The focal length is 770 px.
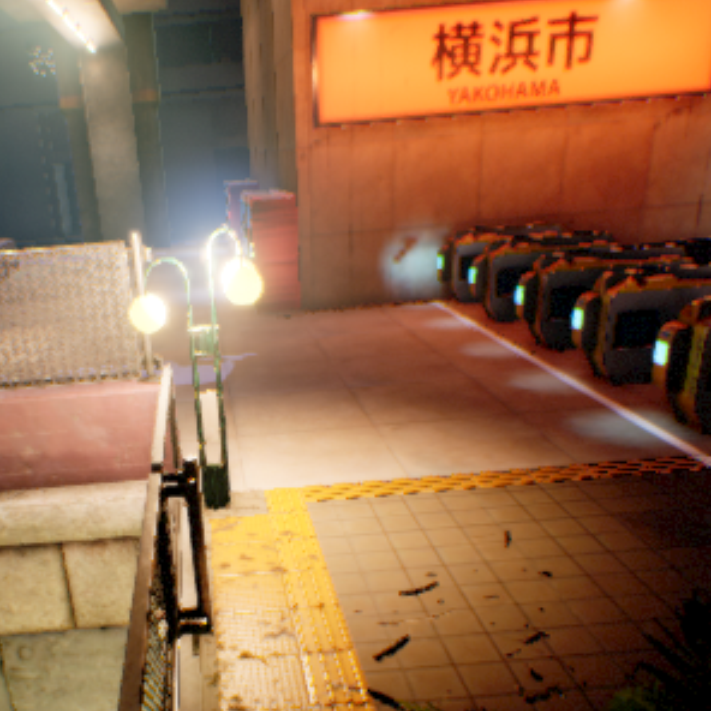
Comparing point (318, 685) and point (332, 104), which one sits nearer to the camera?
point (318, 685)

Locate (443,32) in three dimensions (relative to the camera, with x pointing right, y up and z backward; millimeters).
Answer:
(1249, 5085, -14280)

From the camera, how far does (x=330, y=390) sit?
986 cm

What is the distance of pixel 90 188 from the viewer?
26537mm

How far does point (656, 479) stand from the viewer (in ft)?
23.0

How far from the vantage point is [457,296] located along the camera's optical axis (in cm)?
1485

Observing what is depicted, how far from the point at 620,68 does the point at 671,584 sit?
460 inches

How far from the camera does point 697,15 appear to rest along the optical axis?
15.1 meters

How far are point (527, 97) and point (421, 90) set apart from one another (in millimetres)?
1811

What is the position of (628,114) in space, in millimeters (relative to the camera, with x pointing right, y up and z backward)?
(4493, 3933, -15435)

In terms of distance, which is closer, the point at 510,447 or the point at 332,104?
the point at 510,447

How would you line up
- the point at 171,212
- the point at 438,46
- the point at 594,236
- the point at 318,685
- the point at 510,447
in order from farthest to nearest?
1. the point at 171,212
2. the point at 438,46
3. the point at 594,236
4. the point at 510,447
5. the point at 318,685

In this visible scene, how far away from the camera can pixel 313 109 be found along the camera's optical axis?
46.3 ft

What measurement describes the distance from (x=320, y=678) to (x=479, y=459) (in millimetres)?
3657

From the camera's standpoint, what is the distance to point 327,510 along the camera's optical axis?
6400 mm

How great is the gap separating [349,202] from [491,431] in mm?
7497

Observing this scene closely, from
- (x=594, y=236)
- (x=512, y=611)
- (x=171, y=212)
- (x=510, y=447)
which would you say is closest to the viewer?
(x=512, y=611)

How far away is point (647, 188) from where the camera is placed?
15820mm

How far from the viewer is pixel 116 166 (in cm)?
2624

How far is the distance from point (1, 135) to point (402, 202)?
27667 mm

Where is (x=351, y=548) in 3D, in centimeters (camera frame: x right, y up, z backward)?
(-3, -147, -573)

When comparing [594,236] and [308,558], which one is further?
[594,236]

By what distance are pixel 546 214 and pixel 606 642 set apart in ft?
38.7
